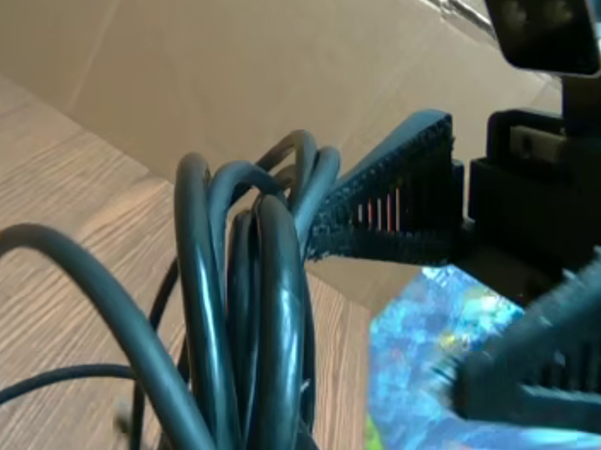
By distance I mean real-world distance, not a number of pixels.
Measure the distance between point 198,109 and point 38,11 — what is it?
278 mm

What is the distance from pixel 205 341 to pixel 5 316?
512 millimetres

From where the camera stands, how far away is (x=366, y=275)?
0.894m

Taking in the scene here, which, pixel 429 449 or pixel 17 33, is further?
pixel 429 449

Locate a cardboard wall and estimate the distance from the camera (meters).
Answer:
(214, 0), 0.744 meters

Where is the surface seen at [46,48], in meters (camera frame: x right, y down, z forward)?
(-0.384, -0.267, 0.803)

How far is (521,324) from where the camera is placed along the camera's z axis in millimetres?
131

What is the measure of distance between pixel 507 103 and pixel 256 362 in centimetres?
74.9

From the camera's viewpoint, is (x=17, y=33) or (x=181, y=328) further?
(x=17, y=33)

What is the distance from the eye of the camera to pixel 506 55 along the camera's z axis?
0.200m

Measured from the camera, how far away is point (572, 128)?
209 millimetres

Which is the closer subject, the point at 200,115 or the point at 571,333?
the point at 571,333

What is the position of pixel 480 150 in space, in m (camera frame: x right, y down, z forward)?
(0.244, -0.102, 0.783)

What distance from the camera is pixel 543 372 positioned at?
0.445 feet

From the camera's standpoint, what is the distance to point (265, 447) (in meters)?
0.076

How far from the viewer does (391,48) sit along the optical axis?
0.742 meters

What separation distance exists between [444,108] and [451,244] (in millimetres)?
565

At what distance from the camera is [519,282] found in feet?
0.699
